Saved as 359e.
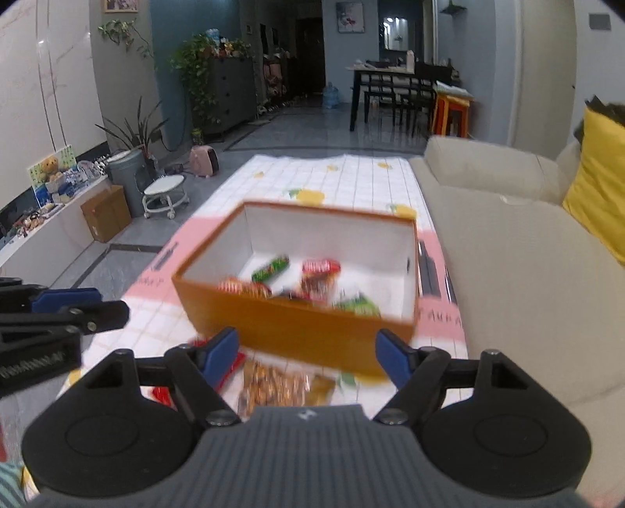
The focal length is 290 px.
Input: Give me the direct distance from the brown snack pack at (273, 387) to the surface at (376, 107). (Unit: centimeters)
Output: 474.9 centimetres
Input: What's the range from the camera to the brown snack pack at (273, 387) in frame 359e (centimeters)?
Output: 32.1 centimetres
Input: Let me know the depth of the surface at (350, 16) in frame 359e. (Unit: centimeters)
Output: 348.6 centimetres
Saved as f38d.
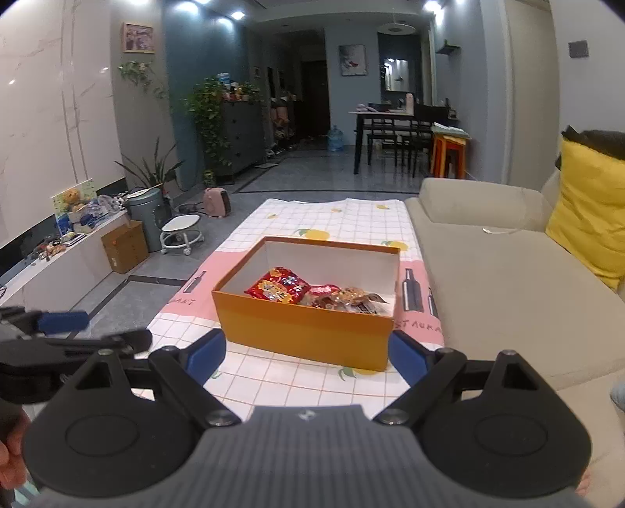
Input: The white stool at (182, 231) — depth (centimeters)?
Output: 168.5 centimetres
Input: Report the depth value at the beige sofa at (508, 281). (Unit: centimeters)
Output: 60.7 centimetres
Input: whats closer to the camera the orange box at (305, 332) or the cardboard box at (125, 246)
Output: the orange box
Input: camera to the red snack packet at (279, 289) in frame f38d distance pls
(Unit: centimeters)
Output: 53.5 centimetres
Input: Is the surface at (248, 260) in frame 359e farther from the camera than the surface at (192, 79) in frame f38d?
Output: no
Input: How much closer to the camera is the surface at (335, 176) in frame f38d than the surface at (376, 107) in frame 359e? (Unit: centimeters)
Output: 87.1 centimetres
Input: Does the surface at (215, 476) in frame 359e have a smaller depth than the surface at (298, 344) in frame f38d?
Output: yes
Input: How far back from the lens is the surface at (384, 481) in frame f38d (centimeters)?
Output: 3.7 centimetres
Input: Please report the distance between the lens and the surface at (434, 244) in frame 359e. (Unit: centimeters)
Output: 56.3 centimetres
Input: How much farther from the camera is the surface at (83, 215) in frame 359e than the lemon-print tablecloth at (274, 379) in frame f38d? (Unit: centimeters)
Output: 90.9 centimetres
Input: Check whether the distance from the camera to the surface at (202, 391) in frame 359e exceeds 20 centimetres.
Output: no
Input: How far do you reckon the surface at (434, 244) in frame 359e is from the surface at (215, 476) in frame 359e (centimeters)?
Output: 59.6 centimetres
